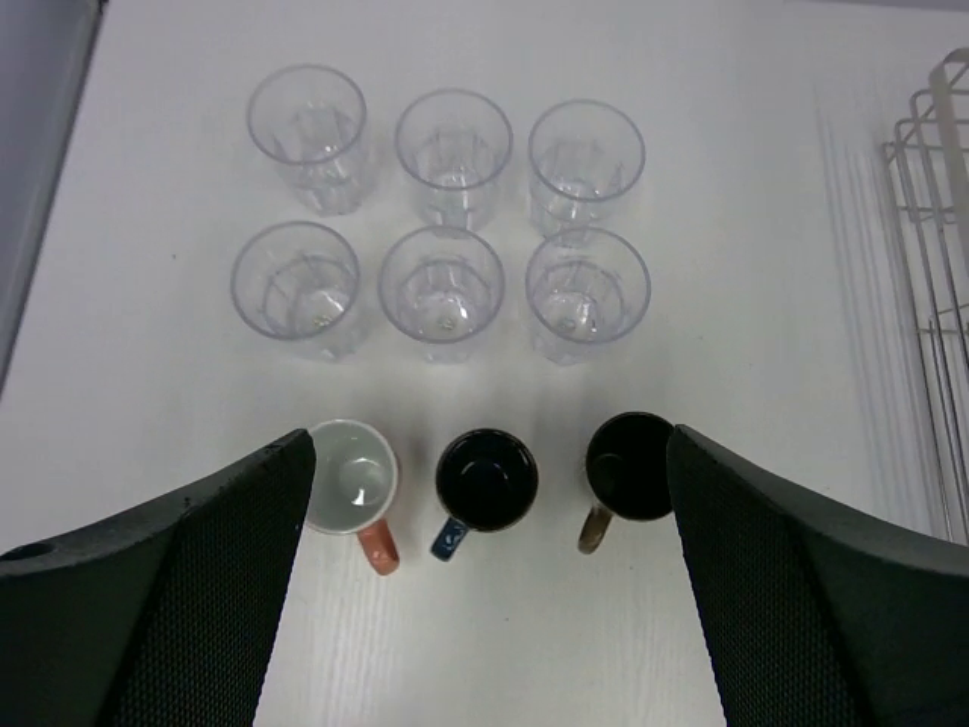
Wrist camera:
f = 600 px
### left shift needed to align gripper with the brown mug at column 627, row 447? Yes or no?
No.

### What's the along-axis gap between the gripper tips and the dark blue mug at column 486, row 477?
Roughly 0.127m.

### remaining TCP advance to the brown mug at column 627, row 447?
Roughly 0.135m.

